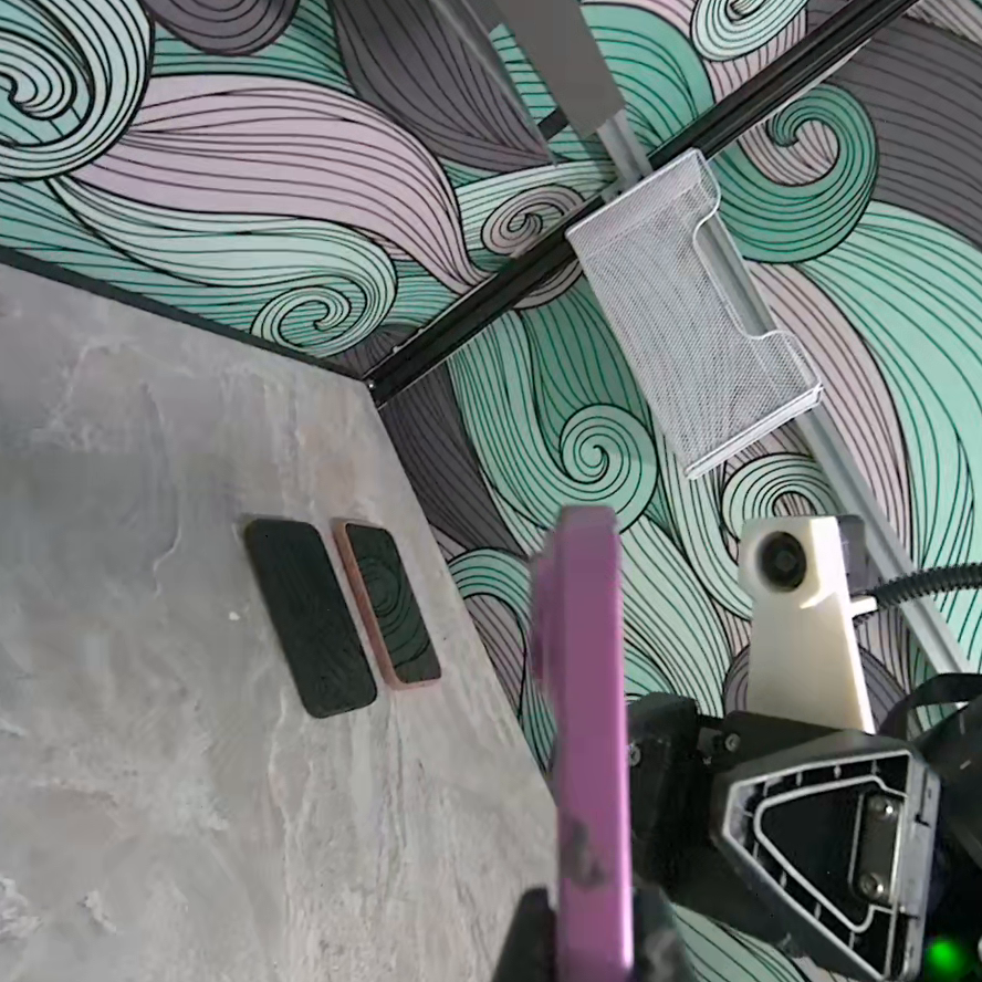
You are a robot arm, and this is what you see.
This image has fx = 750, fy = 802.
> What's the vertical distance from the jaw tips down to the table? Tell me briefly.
The fingertips are 318 mm off the table.
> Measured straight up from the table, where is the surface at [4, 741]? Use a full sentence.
Relative to the table, the height of the surface at [4, 741] is 0 mm.
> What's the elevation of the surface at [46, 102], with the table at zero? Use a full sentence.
Measured up from the table, the surface at [46, 102] is at 88 mm.
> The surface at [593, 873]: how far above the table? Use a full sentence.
Relative to the table, the height of the surface at [593, 873] is 331 mm.
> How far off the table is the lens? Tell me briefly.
The camera is 368 mm above the table.
